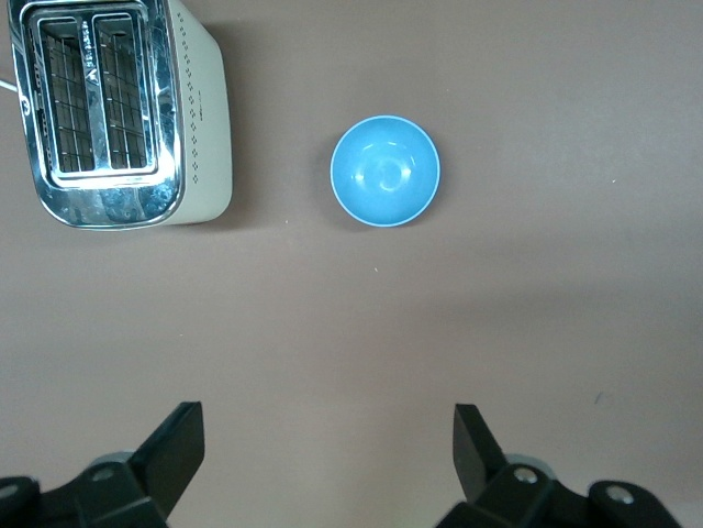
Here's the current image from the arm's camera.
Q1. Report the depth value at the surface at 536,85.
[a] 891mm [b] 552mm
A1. b

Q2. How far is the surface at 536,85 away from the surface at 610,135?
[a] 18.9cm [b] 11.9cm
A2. b

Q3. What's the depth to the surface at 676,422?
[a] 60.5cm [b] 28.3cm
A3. a

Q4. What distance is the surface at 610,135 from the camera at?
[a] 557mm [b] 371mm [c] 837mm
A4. a

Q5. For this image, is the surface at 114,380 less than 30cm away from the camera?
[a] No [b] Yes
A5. a

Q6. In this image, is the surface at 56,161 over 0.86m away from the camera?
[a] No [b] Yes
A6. a

